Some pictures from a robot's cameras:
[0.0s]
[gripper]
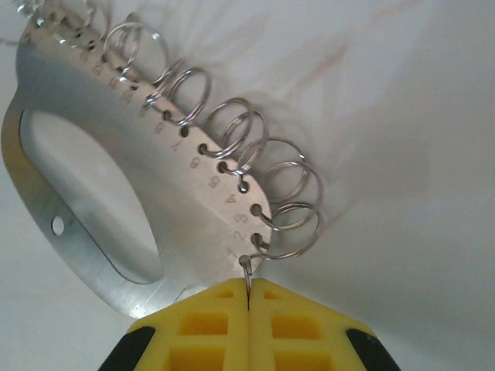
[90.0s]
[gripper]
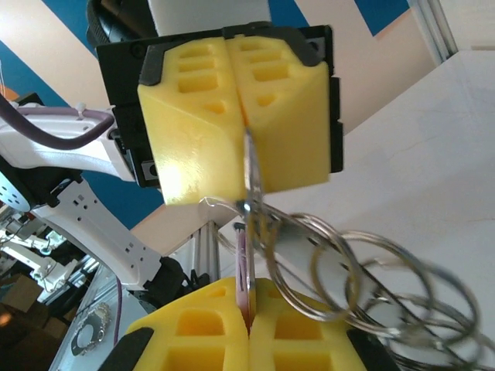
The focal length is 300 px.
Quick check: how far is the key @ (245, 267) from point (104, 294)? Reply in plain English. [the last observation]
I'd say 41.2 inches.

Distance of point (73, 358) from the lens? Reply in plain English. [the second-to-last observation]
I'd say 5.9 inches.

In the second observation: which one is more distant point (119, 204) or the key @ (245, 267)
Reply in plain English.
My answer is point (119, 204).

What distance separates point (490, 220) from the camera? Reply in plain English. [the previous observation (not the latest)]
The depth is 3.3 inches.

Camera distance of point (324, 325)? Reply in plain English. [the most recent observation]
Roughly 2.6 inches.

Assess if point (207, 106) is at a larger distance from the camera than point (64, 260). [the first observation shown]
No

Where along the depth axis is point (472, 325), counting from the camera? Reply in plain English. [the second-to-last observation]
3.4 inches.

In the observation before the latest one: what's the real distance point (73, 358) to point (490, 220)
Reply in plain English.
Somewhere around 7.3 inches.

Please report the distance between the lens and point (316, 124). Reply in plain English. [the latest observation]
It's about 3.0 inches away.

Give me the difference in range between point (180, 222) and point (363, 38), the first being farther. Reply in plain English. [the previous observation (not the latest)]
Point (180, 222) is farther by 0.9 inches.

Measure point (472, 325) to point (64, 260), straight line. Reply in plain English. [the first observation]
The distance is about 6.4 inches.

